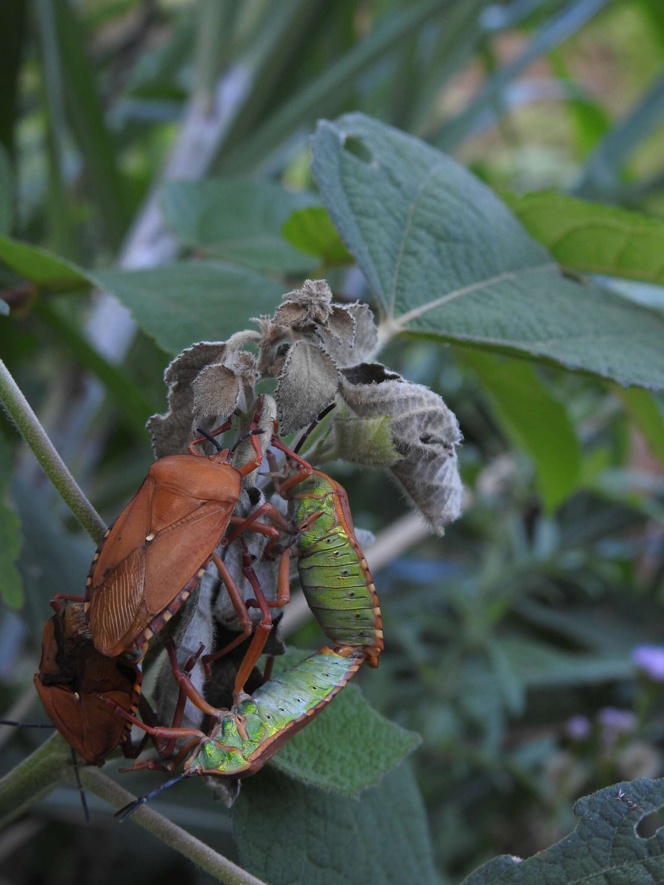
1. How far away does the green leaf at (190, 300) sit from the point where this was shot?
6.3 inches
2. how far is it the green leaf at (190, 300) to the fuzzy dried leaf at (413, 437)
1.8 inches
